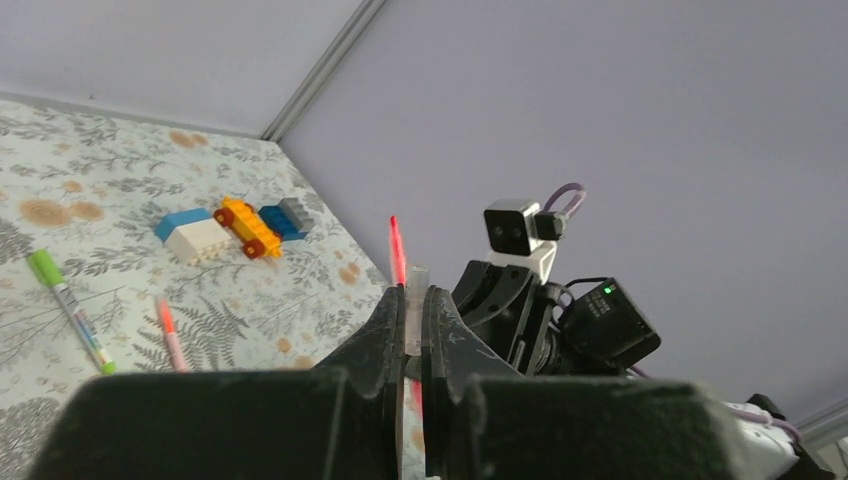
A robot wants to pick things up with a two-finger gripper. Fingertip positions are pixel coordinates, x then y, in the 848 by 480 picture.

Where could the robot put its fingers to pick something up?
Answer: [[153, 220], [200, 269]]

